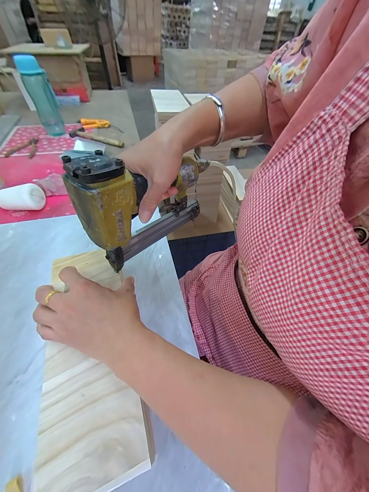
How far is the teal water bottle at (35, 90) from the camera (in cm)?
71.7
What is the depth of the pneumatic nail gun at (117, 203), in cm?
28.3
